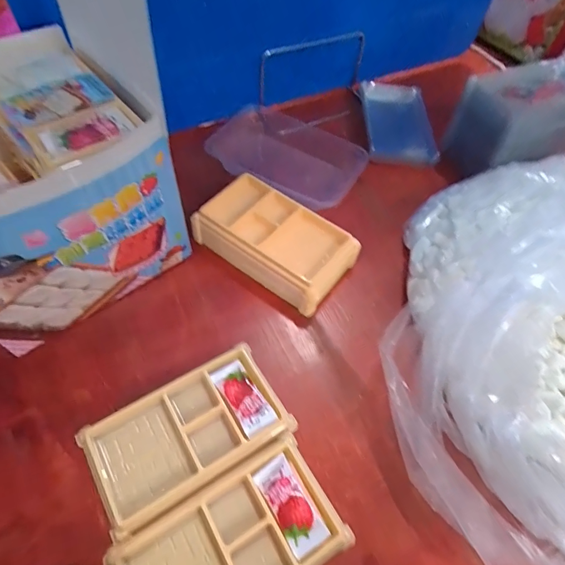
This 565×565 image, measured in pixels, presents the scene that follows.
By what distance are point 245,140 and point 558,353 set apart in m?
0.40

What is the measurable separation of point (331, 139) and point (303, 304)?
0.787 ft

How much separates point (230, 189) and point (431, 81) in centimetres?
44.0

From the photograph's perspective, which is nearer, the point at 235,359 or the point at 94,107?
the point at 94,107

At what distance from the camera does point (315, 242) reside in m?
0.36

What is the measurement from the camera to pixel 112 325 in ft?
1.11

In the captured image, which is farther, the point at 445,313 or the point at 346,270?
the point at 346,270

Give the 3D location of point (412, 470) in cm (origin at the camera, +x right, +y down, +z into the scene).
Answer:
(8.9, 12.8, 26.7)

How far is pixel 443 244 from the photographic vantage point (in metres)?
0.35

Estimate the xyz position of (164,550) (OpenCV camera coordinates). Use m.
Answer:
(-0.075, 0.171, 0.250)

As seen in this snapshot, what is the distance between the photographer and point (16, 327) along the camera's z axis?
11.36 inches

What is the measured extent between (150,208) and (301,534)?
0.818 ft

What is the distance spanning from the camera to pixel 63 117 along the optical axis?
10.37 inches

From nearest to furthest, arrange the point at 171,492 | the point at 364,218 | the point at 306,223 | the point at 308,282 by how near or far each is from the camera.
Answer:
the point at 171,492, the point at 308,282, the point at 306,223, the point at 364,218

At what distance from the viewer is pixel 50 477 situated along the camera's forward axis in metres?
0.27

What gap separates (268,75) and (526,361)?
433mm

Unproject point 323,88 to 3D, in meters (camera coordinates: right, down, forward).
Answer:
(0.061, -0.287, 0.578)

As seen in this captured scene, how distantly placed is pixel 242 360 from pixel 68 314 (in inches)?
5.65

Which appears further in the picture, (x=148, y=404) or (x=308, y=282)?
(x=308, y=282)

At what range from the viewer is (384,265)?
40.1 centimetres

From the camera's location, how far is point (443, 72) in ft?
2.07

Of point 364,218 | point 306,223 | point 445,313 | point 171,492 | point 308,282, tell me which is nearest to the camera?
point 171,492

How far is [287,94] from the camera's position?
552 millimetres
